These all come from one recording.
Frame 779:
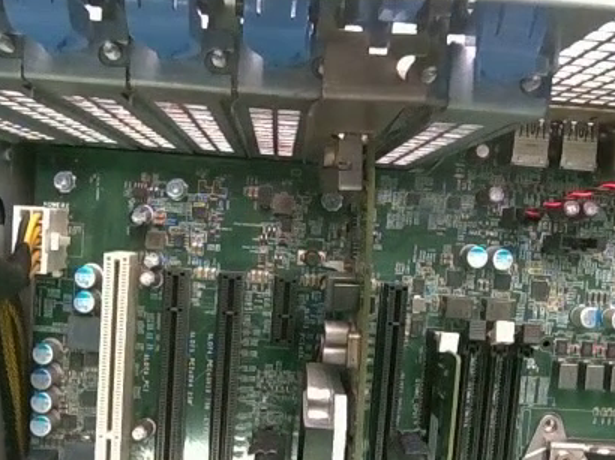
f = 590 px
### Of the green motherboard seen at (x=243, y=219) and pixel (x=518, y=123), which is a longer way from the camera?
the green motherboard seen at (x=243, y=219)

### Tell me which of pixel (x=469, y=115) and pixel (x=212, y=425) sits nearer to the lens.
pixel (x=469, y=115)

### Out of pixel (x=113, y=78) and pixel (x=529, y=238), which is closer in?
pixel (x=113, y=78)

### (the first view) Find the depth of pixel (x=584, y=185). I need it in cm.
~23.0 centimeters

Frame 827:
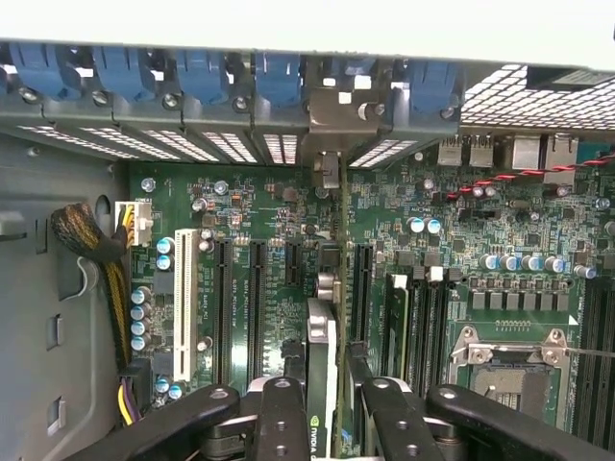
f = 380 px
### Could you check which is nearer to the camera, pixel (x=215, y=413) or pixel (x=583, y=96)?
pixel (x=215, y=413)

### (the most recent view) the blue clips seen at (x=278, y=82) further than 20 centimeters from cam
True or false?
false

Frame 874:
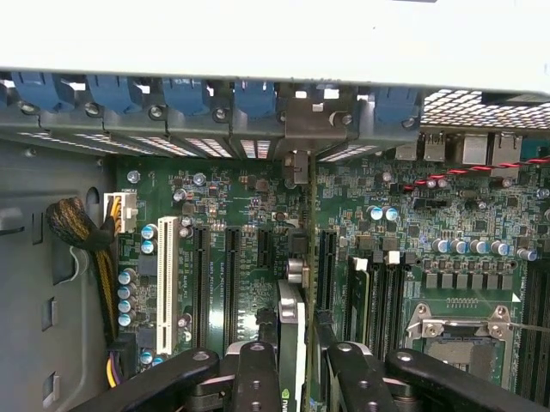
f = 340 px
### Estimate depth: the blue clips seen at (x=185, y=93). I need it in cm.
~9.6 centimeters

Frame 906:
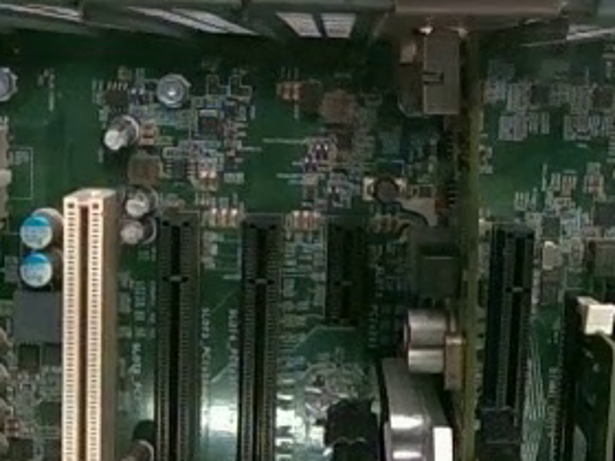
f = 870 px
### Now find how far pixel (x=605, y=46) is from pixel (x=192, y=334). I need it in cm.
~12.5 centimeters

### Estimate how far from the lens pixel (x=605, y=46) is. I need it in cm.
~20.6 centimeters

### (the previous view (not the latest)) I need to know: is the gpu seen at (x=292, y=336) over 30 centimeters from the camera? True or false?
false

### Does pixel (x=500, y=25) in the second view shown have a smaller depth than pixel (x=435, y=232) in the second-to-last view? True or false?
true

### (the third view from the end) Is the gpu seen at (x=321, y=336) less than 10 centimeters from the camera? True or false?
false

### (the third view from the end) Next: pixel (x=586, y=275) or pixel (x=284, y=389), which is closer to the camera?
pixel (x=284, y=389)

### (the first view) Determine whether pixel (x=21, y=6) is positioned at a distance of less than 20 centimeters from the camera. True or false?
true

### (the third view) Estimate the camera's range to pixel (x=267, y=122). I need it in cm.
~11.0 centimeters

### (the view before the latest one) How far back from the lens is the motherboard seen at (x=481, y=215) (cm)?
~22.7 centimeters

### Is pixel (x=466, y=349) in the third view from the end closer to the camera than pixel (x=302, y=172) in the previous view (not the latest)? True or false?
false

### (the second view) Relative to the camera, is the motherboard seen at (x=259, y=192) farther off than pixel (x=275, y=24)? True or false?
true

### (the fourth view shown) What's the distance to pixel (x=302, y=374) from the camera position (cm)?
~22.4 centimeters

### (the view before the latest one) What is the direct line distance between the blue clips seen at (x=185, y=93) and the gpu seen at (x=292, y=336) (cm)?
~10.8 centimeters

